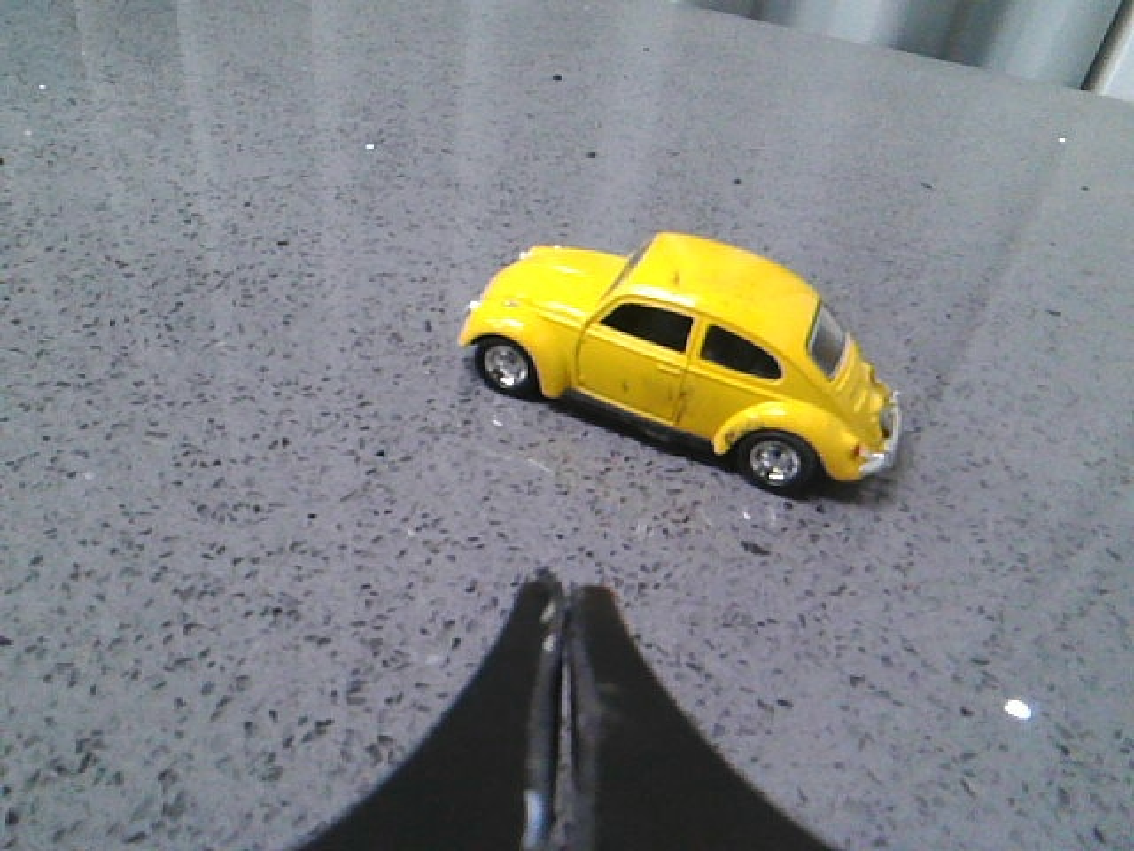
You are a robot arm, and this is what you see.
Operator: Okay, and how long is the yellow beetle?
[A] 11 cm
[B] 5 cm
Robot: A
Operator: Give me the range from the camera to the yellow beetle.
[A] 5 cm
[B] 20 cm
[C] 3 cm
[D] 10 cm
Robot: B
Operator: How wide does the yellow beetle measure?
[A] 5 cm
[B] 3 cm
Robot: A
